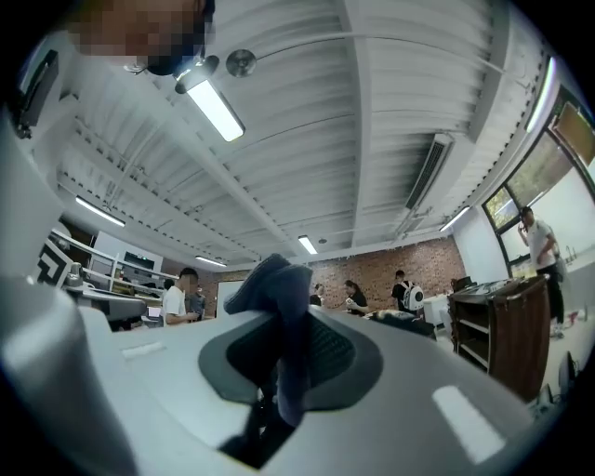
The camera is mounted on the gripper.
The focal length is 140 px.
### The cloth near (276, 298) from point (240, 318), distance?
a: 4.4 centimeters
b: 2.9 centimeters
b

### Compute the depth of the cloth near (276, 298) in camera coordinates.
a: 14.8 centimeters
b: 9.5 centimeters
b

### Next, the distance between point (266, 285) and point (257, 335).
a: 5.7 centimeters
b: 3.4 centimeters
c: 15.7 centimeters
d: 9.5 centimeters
b

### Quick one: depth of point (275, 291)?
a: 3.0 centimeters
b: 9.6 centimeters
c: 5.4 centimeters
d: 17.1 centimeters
b

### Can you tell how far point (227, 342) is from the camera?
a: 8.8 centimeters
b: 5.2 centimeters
b

